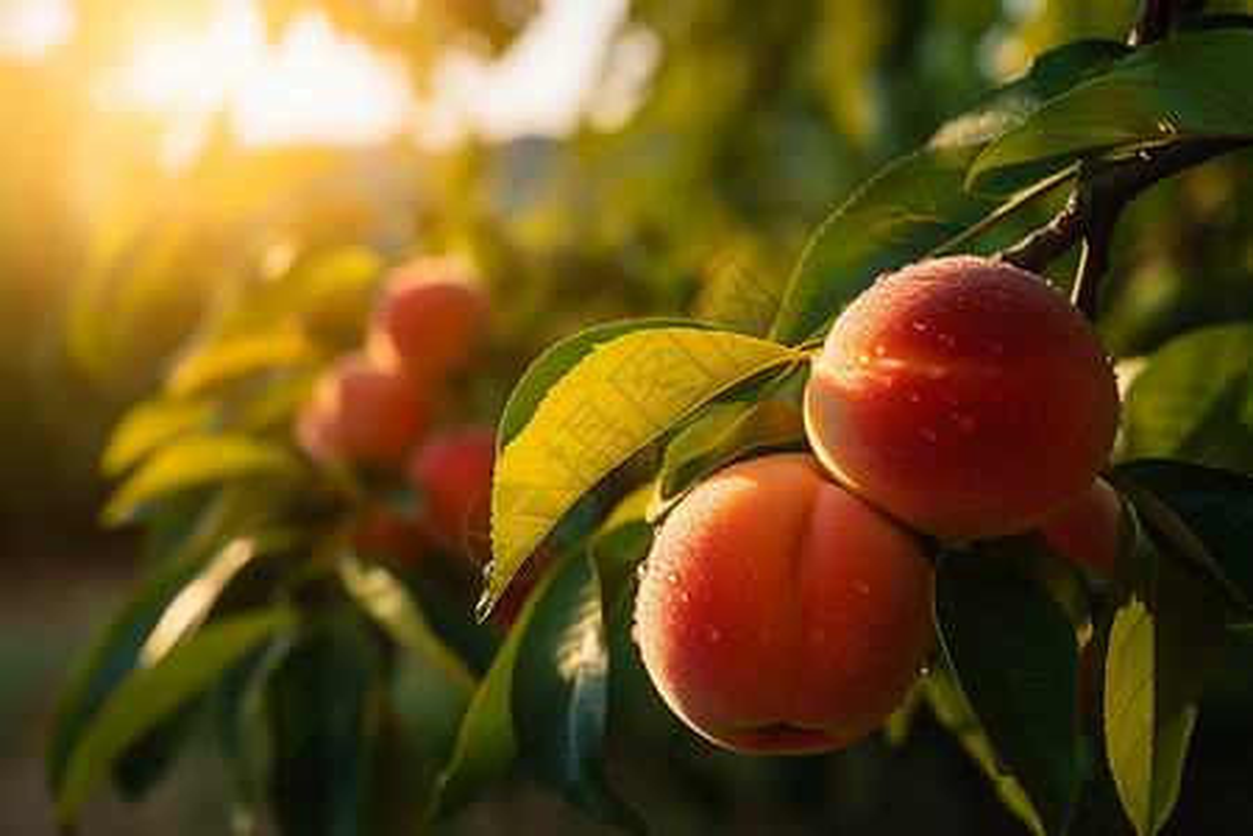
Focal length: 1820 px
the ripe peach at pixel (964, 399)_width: 0.069 m
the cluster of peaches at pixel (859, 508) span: 0.127 m
